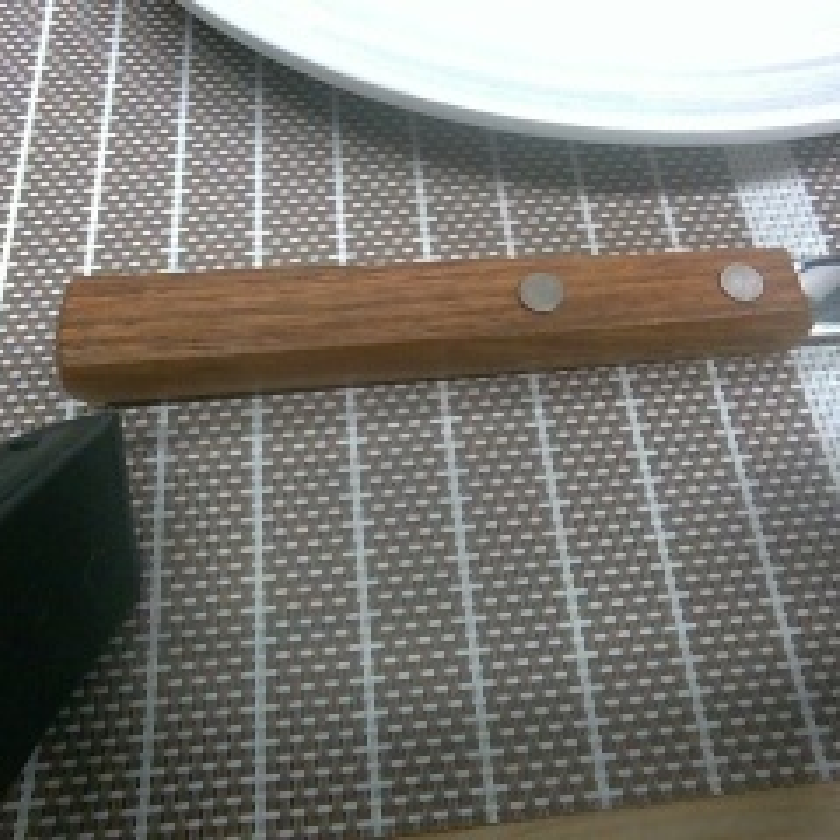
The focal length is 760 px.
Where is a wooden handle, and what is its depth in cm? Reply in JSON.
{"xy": [169, 337], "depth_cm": 9.5}
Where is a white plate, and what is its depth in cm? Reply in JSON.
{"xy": [621, 71], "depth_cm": 12.5}
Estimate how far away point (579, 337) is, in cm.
9.9
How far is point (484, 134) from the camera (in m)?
0.125
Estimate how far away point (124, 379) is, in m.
0.096
